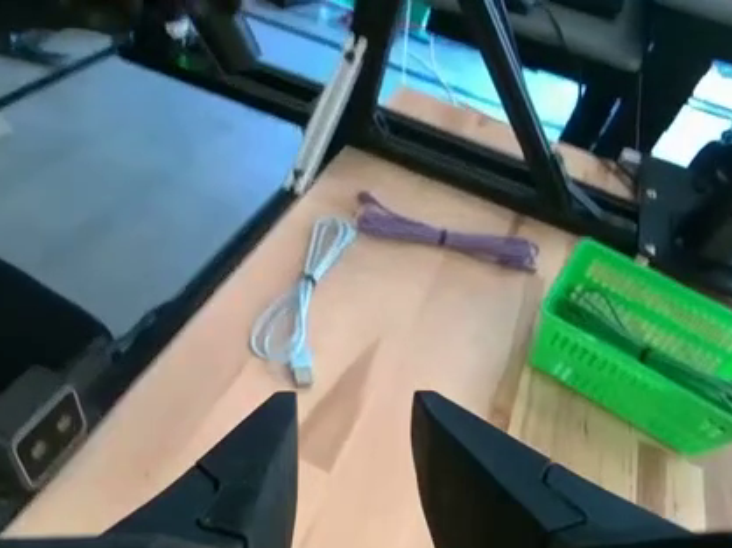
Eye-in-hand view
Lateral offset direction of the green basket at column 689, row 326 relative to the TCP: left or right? right
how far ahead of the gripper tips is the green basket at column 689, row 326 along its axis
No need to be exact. 31 cm
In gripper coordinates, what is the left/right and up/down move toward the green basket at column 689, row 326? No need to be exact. right: 28 cm, then down: 10 cm
